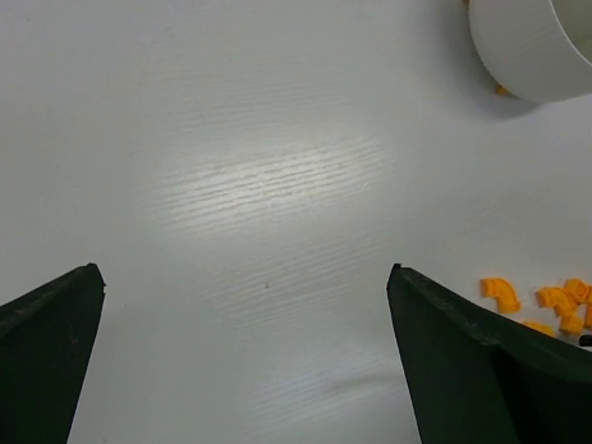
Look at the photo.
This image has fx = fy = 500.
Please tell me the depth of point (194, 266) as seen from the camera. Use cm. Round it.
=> about 34 centimeters
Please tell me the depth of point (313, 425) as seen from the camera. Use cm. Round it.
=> about 37 centimeters
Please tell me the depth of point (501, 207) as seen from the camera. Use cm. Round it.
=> about 45 centimeters
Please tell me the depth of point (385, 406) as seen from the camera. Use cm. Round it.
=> about 39 centimeters
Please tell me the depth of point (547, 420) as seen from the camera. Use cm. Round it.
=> about 7 centimeters
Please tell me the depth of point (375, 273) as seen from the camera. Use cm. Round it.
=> about 40 centimeters
